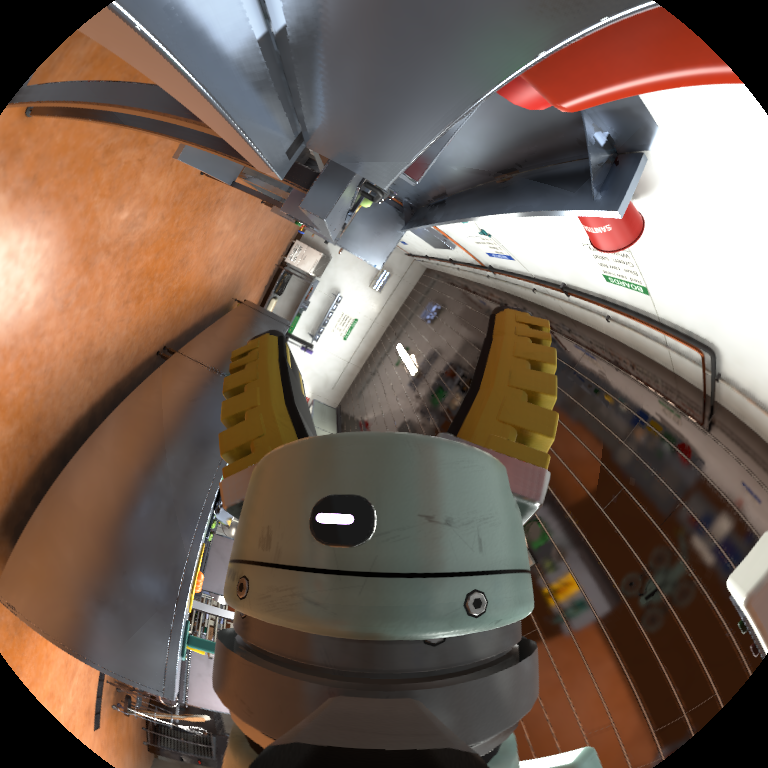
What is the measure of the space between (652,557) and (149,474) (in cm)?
267.0

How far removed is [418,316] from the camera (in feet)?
17.439

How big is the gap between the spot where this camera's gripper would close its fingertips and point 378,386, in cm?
542.4

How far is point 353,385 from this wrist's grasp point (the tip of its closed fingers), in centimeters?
692.2

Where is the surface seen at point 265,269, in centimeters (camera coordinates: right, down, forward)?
(-205.4, -198.5, 433.2)

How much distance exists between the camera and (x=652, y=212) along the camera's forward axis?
0.476 metres

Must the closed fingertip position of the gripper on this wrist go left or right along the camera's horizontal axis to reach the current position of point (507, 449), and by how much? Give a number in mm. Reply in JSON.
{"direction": "right", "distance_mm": 27}

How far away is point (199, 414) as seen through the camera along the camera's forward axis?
1.452 m

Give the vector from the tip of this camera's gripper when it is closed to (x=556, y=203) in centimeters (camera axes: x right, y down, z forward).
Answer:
(50.4, -51.6, 48.3)

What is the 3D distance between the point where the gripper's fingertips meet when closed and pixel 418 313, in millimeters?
5479

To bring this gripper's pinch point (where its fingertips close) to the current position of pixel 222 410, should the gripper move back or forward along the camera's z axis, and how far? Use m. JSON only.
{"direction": "back", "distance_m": 0.036}

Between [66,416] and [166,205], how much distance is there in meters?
1.126

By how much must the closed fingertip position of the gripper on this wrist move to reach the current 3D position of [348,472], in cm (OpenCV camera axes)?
(-0.7, 2.6, -7.6)

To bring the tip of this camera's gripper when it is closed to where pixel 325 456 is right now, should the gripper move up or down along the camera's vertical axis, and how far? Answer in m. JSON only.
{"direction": "down", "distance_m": 0.025}

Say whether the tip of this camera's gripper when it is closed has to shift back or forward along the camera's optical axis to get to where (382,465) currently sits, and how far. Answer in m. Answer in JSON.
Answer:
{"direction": "back", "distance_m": 0.075}

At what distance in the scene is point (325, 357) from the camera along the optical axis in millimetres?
6774

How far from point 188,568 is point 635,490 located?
7.704 feet

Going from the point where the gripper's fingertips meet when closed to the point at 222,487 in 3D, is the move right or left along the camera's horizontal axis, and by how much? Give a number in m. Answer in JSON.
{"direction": "left", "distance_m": 0.042}

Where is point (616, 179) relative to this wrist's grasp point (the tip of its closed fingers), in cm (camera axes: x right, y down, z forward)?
(58.7, -50.5, 28.6)

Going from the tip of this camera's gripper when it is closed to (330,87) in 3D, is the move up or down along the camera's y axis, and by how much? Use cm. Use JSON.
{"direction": "up", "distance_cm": 13.0}
